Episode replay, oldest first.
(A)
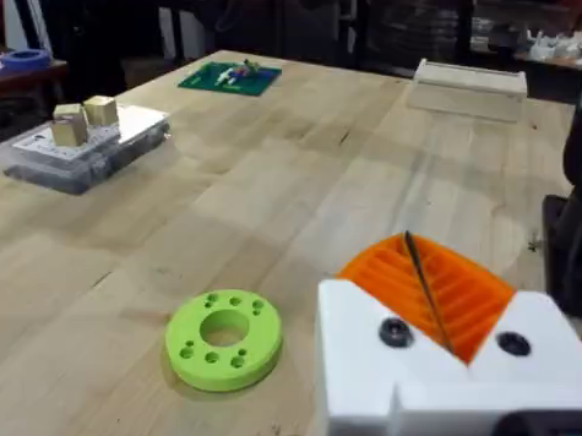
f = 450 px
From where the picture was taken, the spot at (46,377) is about 32.9 cm away.
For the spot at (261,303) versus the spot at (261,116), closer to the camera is the spot at (261,303).
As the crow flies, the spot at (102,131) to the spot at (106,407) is 40.0 cm.
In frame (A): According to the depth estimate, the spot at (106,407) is 31.2 cm from the camera.
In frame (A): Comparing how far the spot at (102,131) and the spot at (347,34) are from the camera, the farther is the spot at (347,34).
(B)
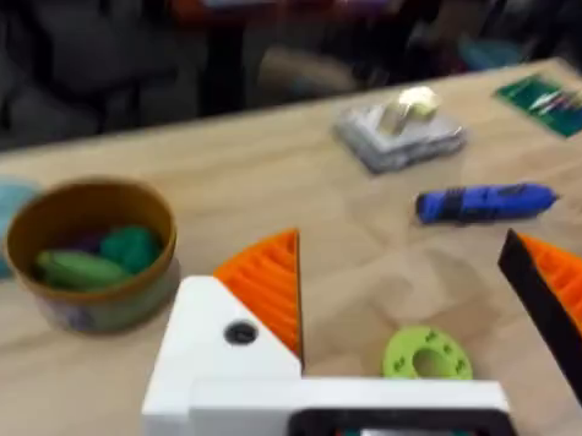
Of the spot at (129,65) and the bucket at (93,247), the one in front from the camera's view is the bucket at (93,247).
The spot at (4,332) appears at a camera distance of 43.0 cm.
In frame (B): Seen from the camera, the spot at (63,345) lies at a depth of 42.9 cm.
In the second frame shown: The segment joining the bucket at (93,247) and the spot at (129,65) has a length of 123.9 cm.
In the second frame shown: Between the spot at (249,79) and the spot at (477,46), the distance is 132.8 cm.
